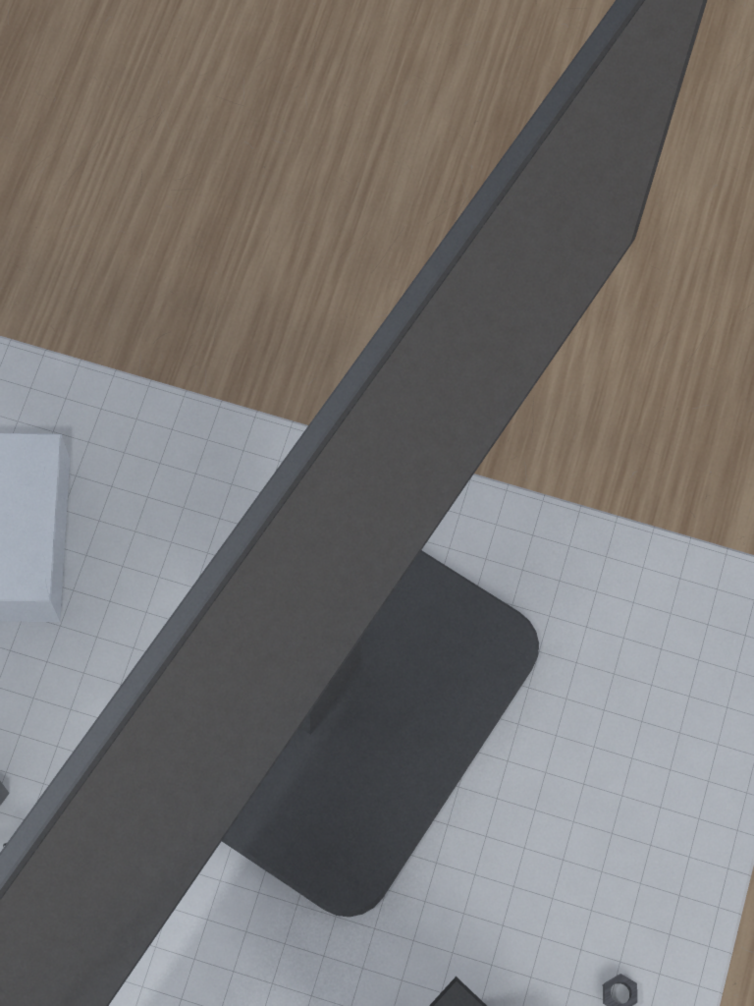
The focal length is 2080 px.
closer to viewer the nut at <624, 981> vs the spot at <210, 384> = nut at <624, 981>
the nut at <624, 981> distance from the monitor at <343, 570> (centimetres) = 38
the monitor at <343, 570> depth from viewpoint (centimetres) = 98
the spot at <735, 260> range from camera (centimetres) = 209
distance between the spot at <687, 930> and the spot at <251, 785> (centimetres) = 31
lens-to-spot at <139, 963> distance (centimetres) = 123
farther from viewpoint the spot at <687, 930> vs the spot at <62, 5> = spot at <62, 5>
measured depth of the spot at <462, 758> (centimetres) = 126
